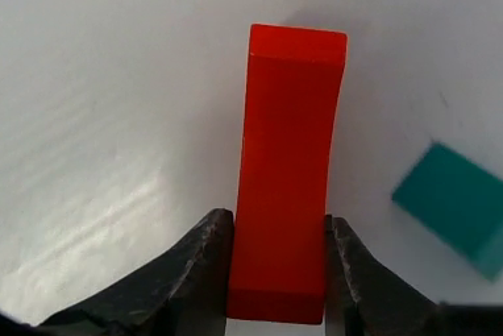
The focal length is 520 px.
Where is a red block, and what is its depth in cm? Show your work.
Pixel: (295, 65)
Edge pixels: (241, 171), (326, 178)
Apparent size = √((326 − 241)² + (178 − 171)²) = 85 px
Actual size ≈ 2.4 cm
Distance = focal length × actual size ÷ apparent size = 520 × 2.4 ÷ 85 = 14.7 cm
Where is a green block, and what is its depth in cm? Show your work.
Pixel: (472, 208)
Edge pixels: (441, 239), (493, 176)
Apparent size = √((493 − 441)² + (239 − 176)²) = 82 px
Actual size ≈ 2.6 cm
Distance = focal length × actual size ÷ apparent size = 520 × 2.6 ÷ 82 = 16.5 cm
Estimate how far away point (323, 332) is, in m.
0.03
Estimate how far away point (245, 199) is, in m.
0.14
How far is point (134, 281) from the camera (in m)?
0.09
